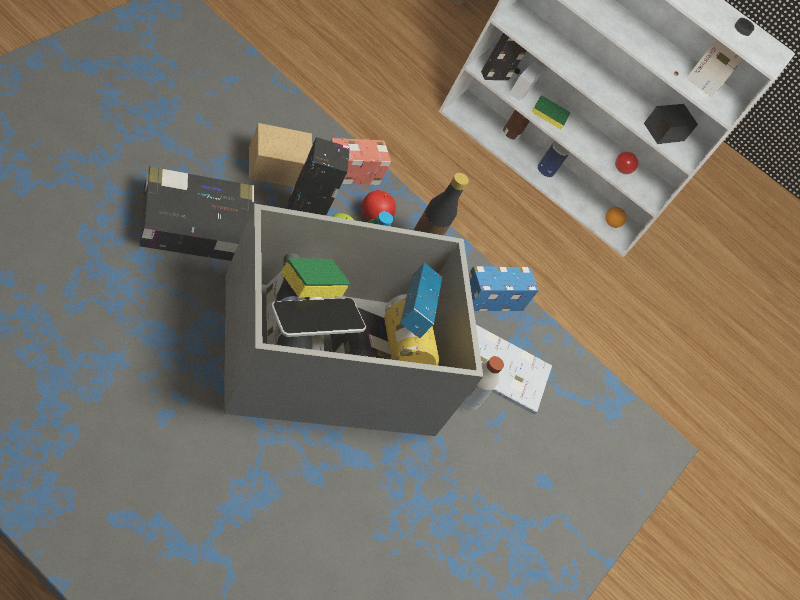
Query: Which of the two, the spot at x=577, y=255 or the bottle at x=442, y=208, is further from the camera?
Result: The spot at x=577, y=255.
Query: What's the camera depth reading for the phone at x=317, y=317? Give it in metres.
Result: 1.91 metres.
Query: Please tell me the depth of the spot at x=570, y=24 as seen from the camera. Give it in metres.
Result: 3.50 metres.
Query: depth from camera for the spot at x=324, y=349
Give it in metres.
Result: 2.08 metres.
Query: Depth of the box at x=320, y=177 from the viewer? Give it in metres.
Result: 2.11 metres.
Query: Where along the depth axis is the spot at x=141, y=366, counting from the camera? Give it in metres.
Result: 1.93 metres.
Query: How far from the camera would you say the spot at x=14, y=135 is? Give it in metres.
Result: 2.11 metres.
